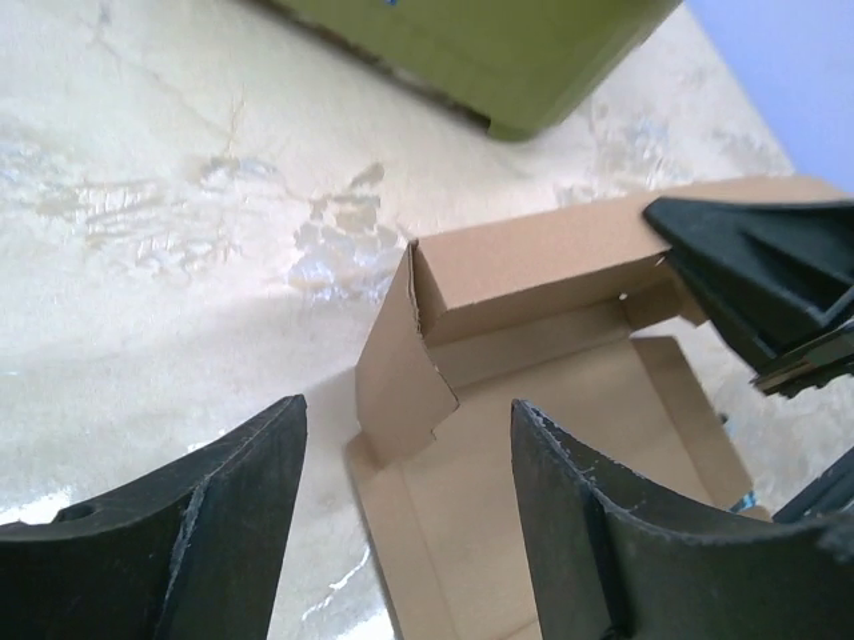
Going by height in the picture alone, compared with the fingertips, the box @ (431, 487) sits lower.
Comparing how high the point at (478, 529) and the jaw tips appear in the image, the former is lower.
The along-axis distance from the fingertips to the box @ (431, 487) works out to 1.7 in.
